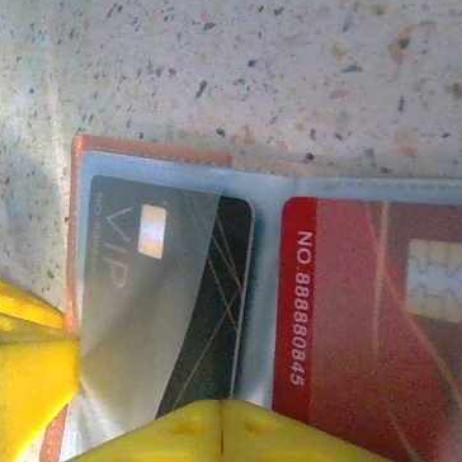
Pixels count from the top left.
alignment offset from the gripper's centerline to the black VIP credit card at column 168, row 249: Left by 12mm and up by 25mm
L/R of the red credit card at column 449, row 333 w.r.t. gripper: Right
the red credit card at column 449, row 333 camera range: 70mm
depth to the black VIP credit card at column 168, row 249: 105mm
